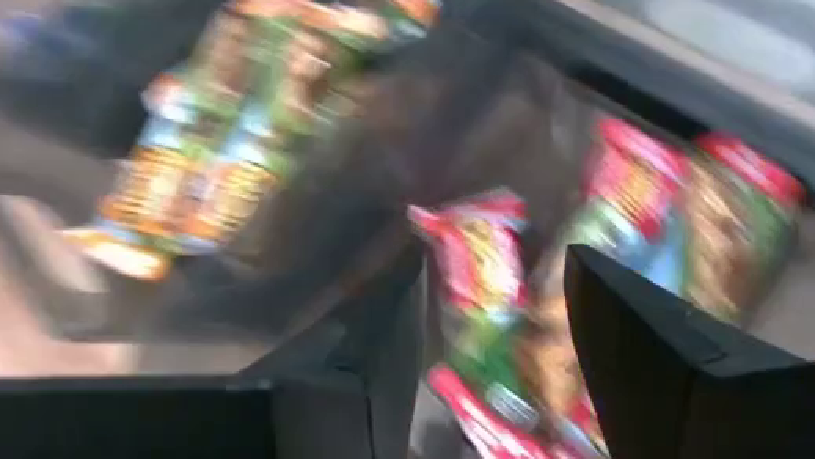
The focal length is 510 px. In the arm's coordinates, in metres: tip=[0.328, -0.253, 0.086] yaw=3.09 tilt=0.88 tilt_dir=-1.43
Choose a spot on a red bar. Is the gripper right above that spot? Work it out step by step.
Red bar: pixel (478, 279)
Spot straight below the gripper: (527, 336)
Error right in the picture ≈ -0.015 m
Error up in the picture ≈ 0.020 m
Picture right, in the arm's axes = (cos(yaw), sin(yaw)) = (cos(3.09), sin(3.09)) = (-0.999, 0.052)
Picture up, in the arm's axes = (-sin(yaw), cos(yaw)) = (-0.052, -0.999)
Move = error right × picture right + error up × picture up = -0.015 × (-0.999, 0.052) + 0.020 × (-0.052, -0.999) = (0.014, -0.021) m
Target = tip + move = (0.328, -0.253) + (0.014, -0.021) = (0.342, -0.274) m
Length of the move = √(0.014² + (-0.021)²) = 0.025 m
Lined up (within 0.02 m)? 0.025 ≥ 0.02, so no
